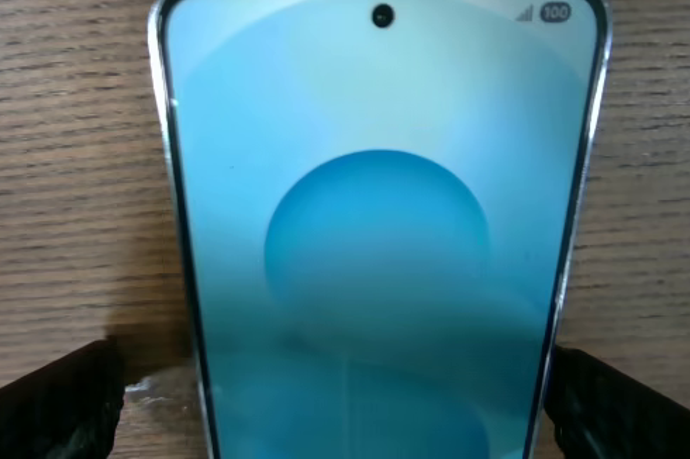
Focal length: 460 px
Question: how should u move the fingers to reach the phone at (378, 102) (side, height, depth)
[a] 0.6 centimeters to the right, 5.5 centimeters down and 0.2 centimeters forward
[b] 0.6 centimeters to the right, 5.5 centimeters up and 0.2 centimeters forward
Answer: b

